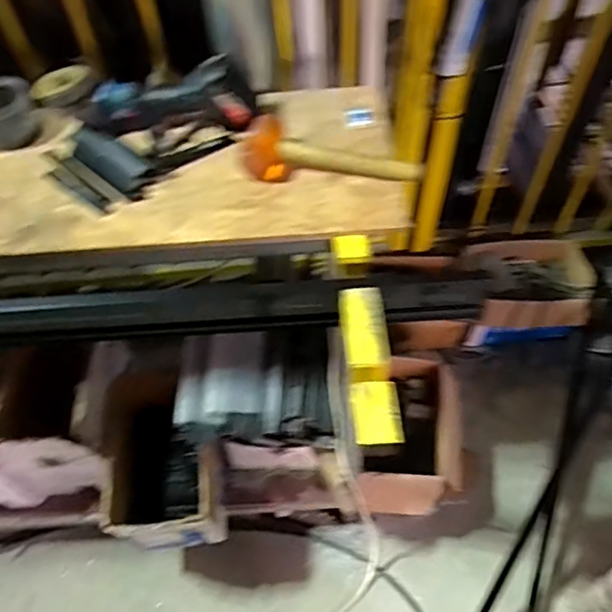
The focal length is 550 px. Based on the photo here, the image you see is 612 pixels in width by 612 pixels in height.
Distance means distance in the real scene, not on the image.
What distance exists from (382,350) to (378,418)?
3.80 inches

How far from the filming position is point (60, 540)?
1.499 meters

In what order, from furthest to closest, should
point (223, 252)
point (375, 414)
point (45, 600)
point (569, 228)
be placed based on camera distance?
1. point (569, 228)
2. point (45, 600)
3. point (223, 252)
4. point (375, 414)

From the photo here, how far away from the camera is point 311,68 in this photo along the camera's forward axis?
4.210 feet

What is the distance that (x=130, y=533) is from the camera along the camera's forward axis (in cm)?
113.7

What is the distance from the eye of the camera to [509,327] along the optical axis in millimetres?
1676

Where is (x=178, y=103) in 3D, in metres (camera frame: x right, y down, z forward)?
(-0.230, -0.365, 0.991)

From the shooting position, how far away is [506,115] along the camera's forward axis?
1.471 metres

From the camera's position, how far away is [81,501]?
1.411 m

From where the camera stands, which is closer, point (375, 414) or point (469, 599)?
point (375, 414)

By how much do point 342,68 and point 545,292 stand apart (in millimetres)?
880

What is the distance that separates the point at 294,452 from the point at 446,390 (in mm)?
428

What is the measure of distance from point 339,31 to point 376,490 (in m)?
1.069

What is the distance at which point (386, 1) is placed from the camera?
1.281 m

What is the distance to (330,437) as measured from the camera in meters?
1.151

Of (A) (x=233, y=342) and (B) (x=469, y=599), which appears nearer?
(A) (x=233, y=342)

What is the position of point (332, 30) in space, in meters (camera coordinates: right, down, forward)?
(0.061, -0.621, 1.238)

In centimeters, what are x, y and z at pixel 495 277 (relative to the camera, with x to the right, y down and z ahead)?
(55.5, -8.3, 160.9)

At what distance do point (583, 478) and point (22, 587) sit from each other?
1528mm

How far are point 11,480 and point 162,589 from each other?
18.54 inches

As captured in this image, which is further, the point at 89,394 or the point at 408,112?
the point at 408,112

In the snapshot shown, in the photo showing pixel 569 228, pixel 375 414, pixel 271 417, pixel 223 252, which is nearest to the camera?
pixel 375 414

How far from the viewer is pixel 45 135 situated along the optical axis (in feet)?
3.297
